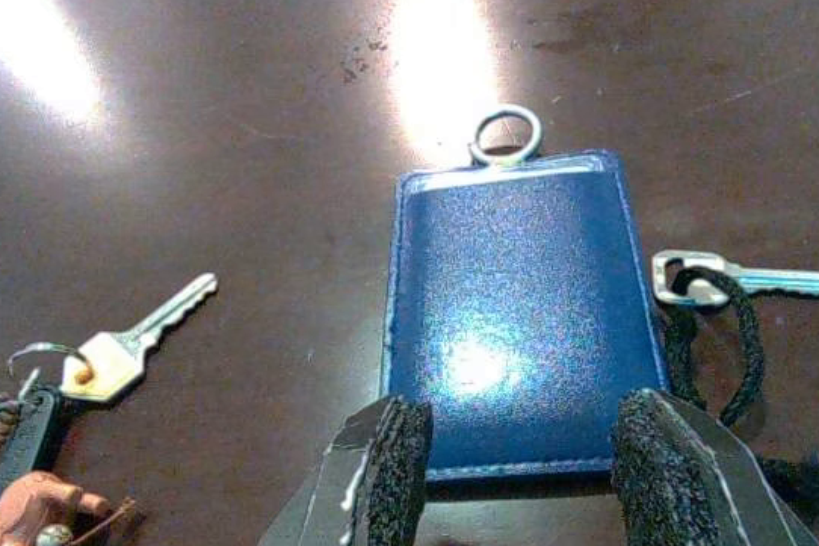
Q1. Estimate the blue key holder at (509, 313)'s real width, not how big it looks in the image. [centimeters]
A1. ~6.7 centimeters

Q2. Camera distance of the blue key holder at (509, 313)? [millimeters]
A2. ~158 millimeters

